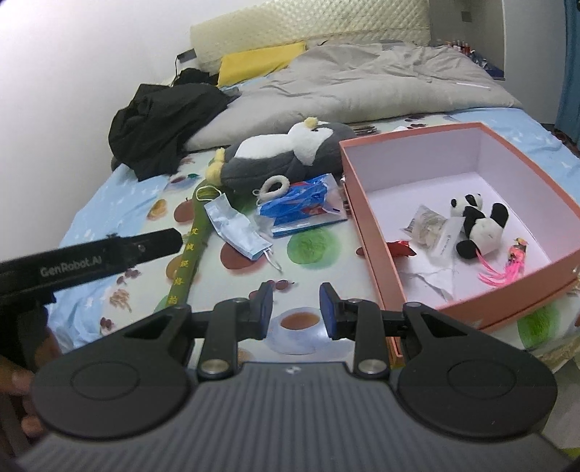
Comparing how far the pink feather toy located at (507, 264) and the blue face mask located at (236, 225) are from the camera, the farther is the blue face mask.
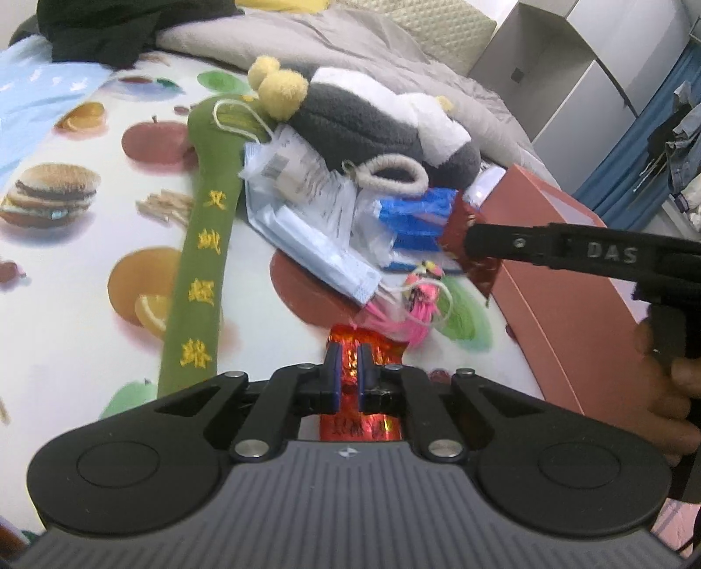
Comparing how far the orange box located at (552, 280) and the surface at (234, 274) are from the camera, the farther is the orange box located at (552, 280).
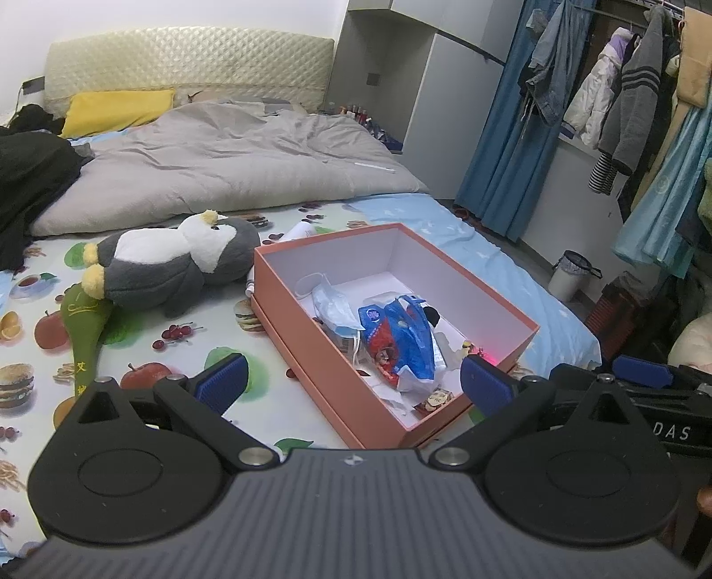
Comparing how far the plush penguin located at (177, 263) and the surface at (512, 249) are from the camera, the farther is the surface at (512, 249).
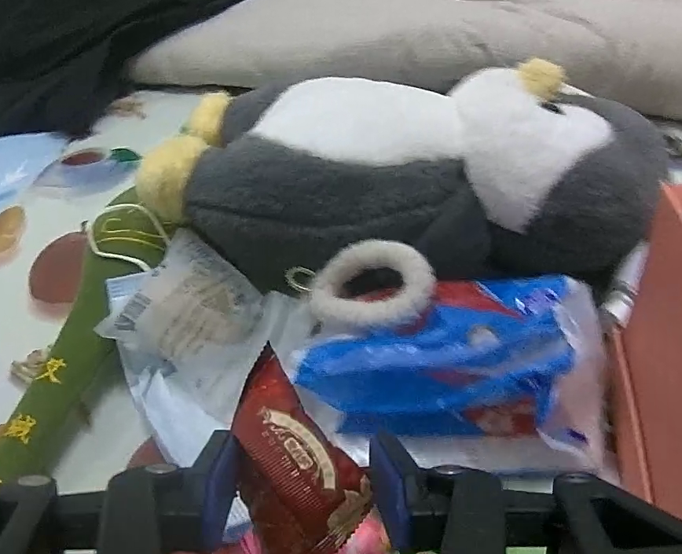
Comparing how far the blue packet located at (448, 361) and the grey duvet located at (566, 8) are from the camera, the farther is the grey duvet.
